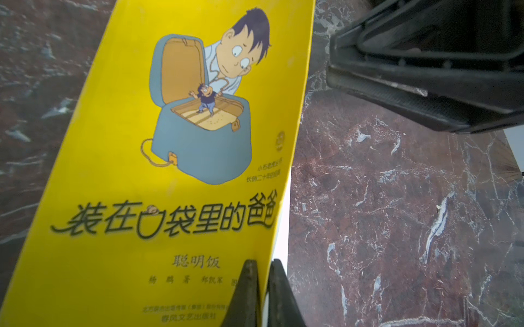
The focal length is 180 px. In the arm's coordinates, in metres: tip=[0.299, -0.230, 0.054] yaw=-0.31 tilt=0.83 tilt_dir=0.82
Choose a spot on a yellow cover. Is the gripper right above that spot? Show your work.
Yellow cover: pixel (159, 208)
Going straight down, the gripper lands at: (236, 252)
Gap right in the image ≈ -0.052 m
Gap up in the image ≈ 0.028 m
Image right, in the arm's axes = (cos(yaw), sin(yaw)) = (cos(-0.31), sin(-0.31)) = (0.952, -0.305)
Image up, in the arm's axes = (-sin(yaw), cos(yaw)) = (0.305, 0.952)
Move = gap right · image right + gap up · image up = -0.052 · (0.952, -0.305) + 0.028 · (0.305, 0.952) = (-0.041, 0.043) m
Goal = tip + move = (0.299, -0.230) + (-0.041, 0.043) = (0.258, -0.187) m
Length of the move = √((-0.041)² + 0.043²) = 0.059 m
Lined up (within 0.02 m)? 0.059 ≥ 0.02, so no
